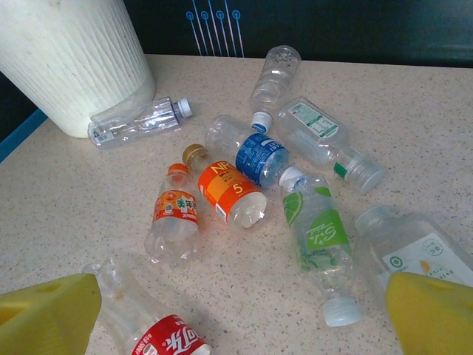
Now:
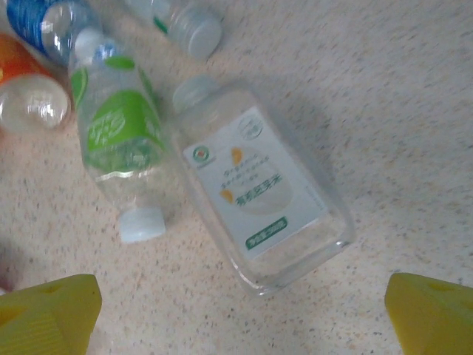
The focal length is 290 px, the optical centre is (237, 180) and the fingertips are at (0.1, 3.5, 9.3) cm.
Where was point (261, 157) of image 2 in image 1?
[447, 271]
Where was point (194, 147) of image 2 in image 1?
[389, 256]
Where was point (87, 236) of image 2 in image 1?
[275, 317]
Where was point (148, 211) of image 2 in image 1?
[348, 302]
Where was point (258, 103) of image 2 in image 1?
[436, 231]
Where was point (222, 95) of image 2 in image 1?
[405, 221]
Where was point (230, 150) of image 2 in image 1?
[419, 262]
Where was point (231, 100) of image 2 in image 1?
[415, 227]
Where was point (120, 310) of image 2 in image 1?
out of view
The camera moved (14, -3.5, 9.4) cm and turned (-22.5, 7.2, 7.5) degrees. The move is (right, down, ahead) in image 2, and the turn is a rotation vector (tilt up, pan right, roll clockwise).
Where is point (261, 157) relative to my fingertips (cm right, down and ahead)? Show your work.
Match in image 1: (447, 271)
Lens distortion: small
With the camera's turn undone = (447, 271) rotated by (22.5, -7.2, -7.5) degrees = (393, 129)
Parallax in x = 393 − 261 = 132 px
Pixels from centre = 393 − 237 = 156 px
Depth = (focal length × move right − pixels from centre × move ahead) / parallax = (290 × 14 − 156 × 9.4) / 132 = (4060 − 1466.4) / 132 = 2593.6 / 132 = 19.6 cm
Right of the camera = (x − centre x) × depth / focal length = (261 − 237) × 19.6 / 290 = 1.6 cm
Down from the camera = (y − centre y) × depth / focal length = (157 − 180) × 19.6 / 290 = -1.6 cm
Offset = (right, down, depth) − fingertips = (1.6, -1.6, 19.6) − (0.1, 3.5, 9.3) = (1.5, -5.1, 10.3) cm
Between the fingers? no
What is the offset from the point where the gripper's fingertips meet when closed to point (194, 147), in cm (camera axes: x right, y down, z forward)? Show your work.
Match in image 1: (389, 256)
Lens distortion: small
With the camera's turn undone = (389, 256) rotated by (22.5, -7.2, -7.5) degrees = (344, 123)
Parallax in x = 344 − 194 = 150 px
Pixels from centre = 344 − 237 = 107 px
Depth = (focal length × move right − pixels from centre × move ahead) / parallax = (290 × 14 − 107 × 9.4) / 150 = (4060 − 1005.8) / 150 = 3054.2 / 150 = 20.4 cm
Right of the camera = (x − centre x) × depth / focal length = (194 − 237) × 20.4 / 290 = -3.0 cm
Down from the camera = (y − centre y) × depth / focal length = (147 − 180) × 20.4 / 290 = -2.3 cm
Offset = (right, down, depth) − fingertips = (-3.0, -2.3, 20.4) − (0.1, 3.5, 9.3) = (-3.1, -5.8, 11.1) cm
Between the fingers? no
